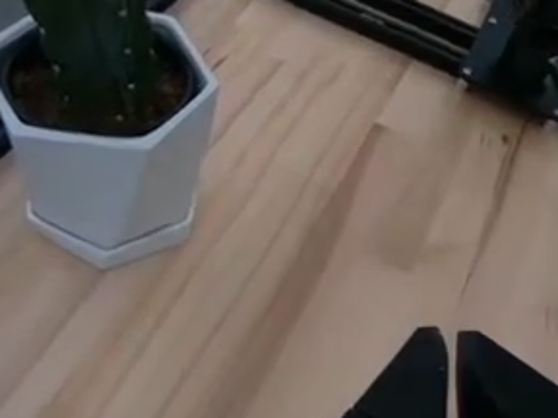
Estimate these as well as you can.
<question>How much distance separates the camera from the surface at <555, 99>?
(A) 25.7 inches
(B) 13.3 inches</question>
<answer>(A) 25.7 inches</answer>
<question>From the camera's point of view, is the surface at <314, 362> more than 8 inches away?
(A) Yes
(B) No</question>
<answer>(A) Yes</answer>
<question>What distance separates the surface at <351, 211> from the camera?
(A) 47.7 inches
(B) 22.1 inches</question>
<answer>(B) 22.1 inches</answer>
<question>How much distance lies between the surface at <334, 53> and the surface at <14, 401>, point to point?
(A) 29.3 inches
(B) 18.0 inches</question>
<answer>(B) 18.0 inches</answer>
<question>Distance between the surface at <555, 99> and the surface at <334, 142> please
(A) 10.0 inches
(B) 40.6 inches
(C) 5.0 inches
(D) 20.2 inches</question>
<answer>(A) 10.0 inches</answer>
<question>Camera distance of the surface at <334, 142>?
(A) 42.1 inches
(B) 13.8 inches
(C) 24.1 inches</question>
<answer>(C) 24.1 inches</answer>
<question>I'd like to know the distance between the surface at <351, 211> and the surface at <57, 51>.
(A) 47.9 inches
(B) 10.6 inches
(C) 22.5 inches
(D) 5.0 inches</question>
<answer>(B) 10.6 inches</answer>
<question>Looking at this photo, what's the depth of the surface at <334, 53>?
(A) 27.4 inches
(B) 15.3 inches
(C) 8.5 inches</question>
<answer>(A) 27.4 inches</answer>
